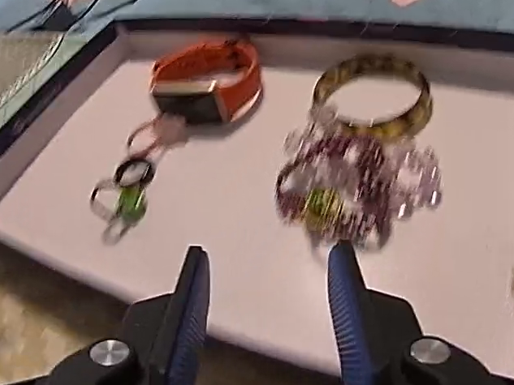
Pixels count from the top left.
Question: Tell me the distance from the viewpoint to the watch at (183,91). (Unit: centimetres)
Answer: 26.7

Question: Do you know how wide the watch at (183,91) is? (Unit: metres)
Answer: 0.063

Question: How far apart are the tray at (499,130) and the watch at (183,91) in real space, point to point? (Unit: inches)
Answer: 6.5

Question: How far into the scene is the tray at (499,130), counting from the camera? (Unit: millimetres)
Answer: 225

